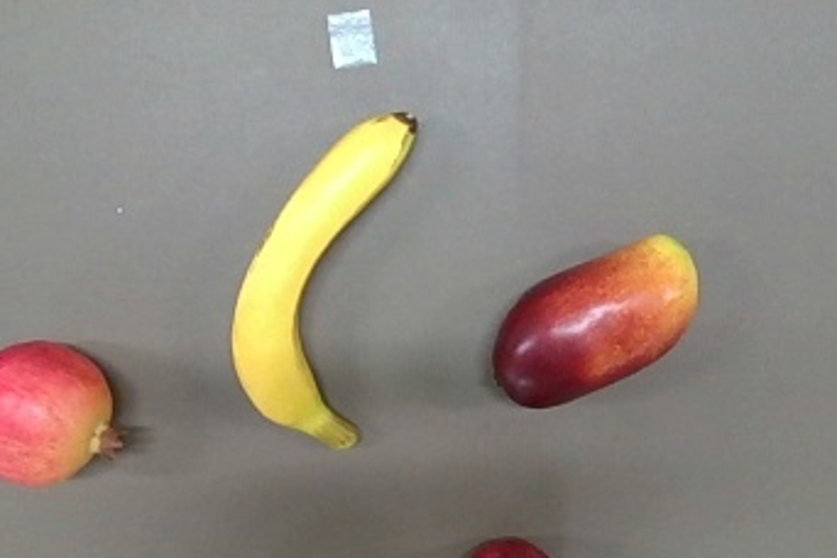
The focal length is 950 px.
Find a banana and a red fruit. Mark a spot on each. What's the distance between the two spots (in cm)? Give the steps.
Banana: pixel (275, 370), depth ≈ 51.4 cm
Red fruit: pixel (35, 402), depth ≈ 48.5 cm
Offset in the image plane ≈ 12.1 cm
Depth offset = 51.4 - 48.5 = 2.9 cm
Straight-line distance = √(offset in the image plane² + depth offset²) = √(12.1² + 2.9²) = 12.4 cm
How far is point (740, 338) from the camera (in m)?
0.54
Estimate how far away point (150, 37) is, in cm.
52.3
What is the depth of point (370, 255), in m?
0.54
